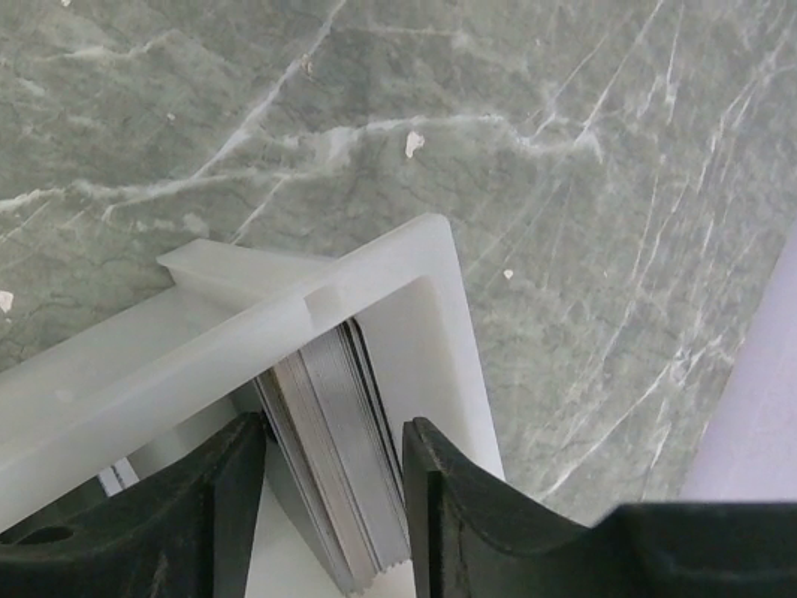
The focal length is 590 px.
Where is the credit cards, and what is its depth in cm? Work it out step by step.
Position in the image: (344, 449)
Edge pixels: (294, 478), (392, 441)
Size in the image = √((392 - 294)² + (478 - 441)²) = 105 px
Real size ≈ 2.9 cm
Distance = focal length · real size / size in the image = 590 · 2.9 / 105 = 16.3 cm
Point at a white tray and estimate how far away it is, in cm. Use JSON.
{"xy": [314, 277], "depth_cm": 11.2}
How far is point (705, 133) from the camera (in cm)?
32.7
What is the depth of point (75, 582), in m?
0.050
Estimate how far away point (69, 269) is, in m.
0.155
